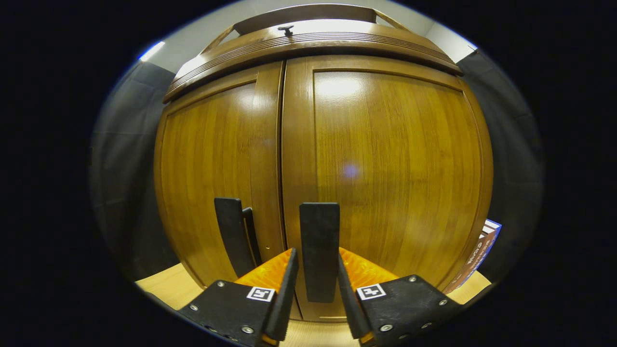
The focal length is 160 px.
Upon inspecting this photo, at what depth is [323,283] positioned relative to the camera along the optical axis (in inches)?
4.44

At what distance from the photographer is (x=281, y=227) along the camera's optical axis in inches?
5.93

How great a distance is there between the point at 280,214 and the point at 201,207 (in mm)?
128

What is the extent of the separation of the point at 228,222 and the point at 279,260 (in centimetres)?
6.0

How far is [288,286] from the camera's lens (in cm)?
7.8

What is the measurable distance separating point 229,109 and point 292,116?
9.1 cm

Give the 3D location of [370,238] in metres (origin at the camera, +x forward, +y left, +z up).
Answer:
(0.148, -0.066, -0.077)

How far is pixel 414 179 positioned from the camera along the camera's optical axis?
0.448ft

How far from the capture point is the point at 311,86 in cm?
14.2

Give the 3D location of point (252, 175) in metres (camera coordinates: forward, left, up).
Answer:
(0.155, 0.060, 0.002)

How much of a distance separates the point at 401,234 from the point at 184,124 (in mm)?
355

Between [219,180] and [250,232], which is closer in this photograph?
[250,232]

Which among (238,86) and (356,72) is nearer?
(356,72)

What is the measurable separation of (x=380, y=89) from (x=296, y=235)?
0.660ft

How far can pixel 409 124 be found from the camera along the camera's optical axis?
0.132 meters

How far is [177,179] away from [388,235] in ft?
1.034

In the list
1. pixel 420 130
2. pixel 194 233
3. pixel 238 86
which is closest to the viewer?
pixel 420 130

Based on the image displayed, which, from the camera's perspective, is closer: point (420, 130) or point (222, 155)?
point (420, 130)

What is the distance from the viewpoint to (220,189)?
0.170 metres

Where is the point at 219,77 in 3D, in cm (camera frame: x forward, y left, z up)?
(15.8, 13.9, 17.4)

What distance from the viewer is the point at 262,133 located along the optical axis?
0.497 feet

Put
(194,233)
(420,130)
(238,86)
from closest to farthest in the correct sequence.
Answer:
(420,130), (238,86), (194,233)

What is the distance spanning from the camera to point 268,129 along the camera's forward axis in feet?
0.493
